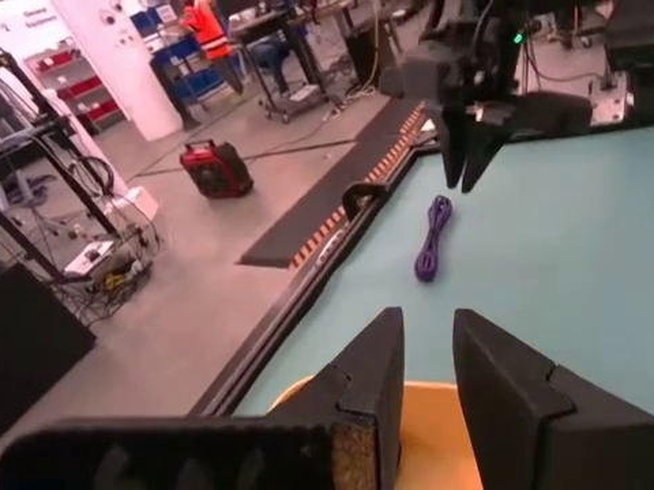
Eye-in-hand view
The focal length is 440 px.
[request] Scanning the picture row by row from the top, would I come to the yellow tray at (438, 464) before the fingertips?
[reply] no
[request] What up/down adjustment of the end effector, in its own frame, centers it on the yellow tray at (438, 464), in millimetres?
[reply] 212 millimetres down
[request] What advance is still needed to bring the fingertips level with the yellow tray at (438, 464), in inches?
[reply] 6.3 inches
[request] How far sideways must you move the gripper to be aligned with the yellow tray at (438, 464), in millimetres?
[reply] 26 millimetres right
